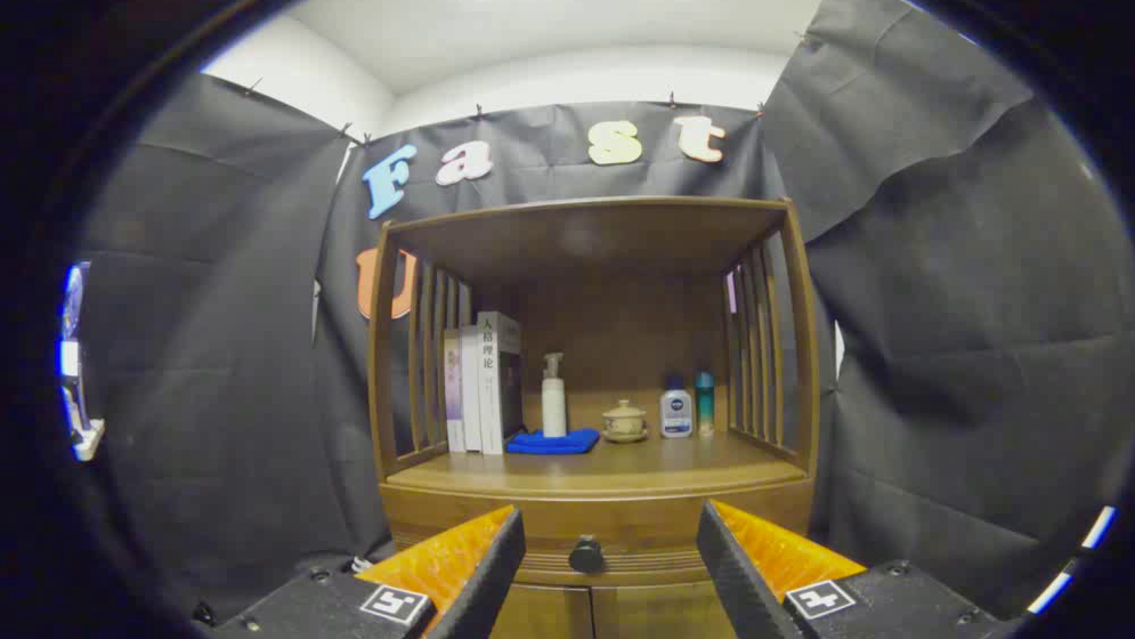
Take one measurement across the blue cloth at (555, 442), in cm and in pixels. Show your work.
Physical size ≈ 15.6 cm
Endpoints: (506, 445), (596, 440)
Size in the image = √((596 - 506)² + (445 - 440)²) = 90 px
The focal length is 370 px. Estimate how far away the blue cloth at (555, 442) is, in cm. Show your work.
Depth = focal length × physical size / size in the image = 370 × 15.6 / 90 = 64.1 cm
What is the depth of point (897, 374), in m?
0.693
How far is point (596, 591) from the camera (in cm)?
36.2
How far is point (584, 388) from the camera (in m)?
0.745
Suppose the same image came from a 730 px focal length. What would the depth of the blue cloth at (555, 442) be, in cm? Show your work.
Depth = focal length × physical size / size in the image = 730 × 15.6 / 90 = 126.5 cm
